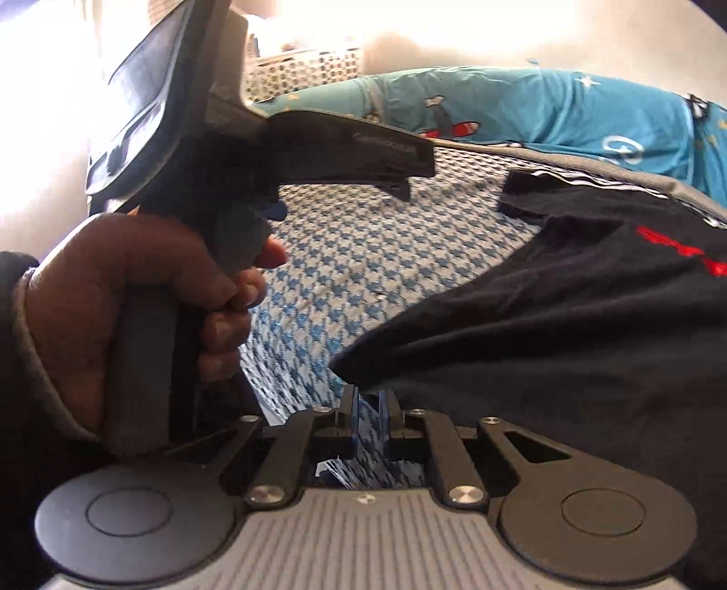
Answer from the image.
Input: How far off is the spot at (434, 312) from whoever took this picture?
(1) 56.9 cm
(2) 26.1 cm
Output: (2)
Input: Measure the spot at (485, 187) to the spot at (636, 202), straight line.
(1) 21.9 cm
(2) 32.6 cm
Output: (1)
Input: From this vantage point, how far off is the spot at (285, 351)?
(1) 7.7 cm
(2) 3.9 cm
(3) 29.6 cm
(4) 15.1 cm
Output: (3)
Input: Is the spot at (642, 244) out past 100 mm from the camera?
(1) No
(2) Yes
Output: (2)
